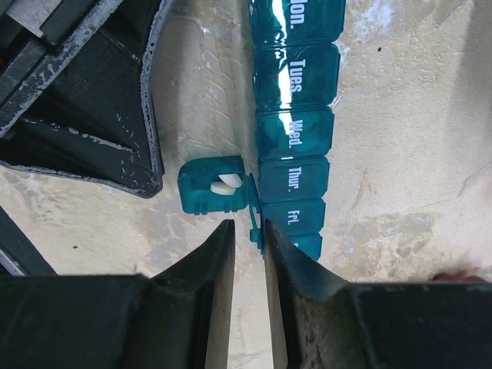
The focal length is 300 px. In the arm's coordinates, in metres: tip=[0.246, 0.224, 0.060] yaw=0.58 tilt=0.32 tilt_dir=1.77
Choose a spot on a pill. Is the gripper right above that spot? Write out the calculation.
Pill: at (233, 180)
Spot straight below the gripper: (242, 185)
Offset right in the image ≈ -0.005 m
Offset up in the image ≈ 0.003 m
Image right, in the arm's axes = (cos(yaw), sin(yaw)) = (cos(0.58), sin(0.58)) = (0.836, 0.548)
Image up, in the arm's axes = (-sin(yaw), cos(yaw)) = (-0.548, 0.836)
Move = offset right × image right + offset up × image up = -0.005 × (0.836, 0.548) + 0.003 × (-0.548, 0.836) = (-0.006, 0.000) m
Target = tip + move = (0.246, 0.224) + (-0.006, 0.000) = (0.240, 0.224) m
Length of the move = √((-0.006)² + 0.000²) = 0.006 m
Lined up (within 0.02 m)? 0.006 < 0.02, so yes
